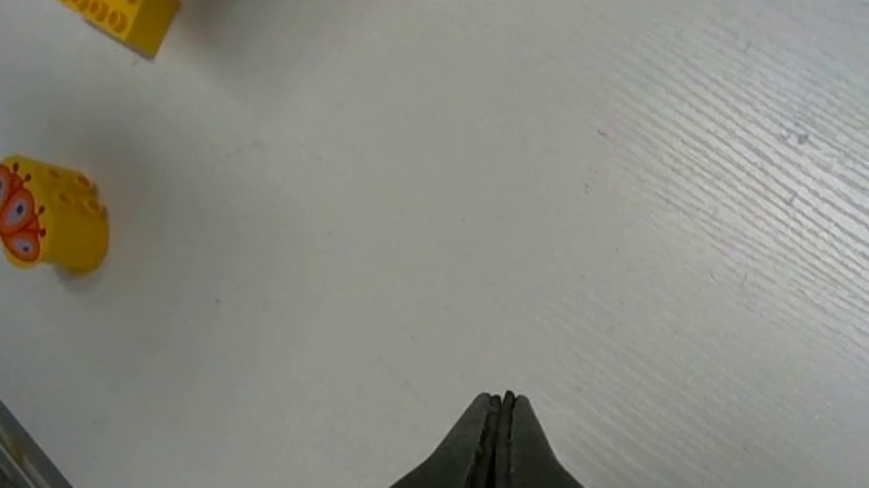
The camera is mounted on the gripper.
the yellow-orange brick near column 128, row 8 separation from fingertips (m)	0.35
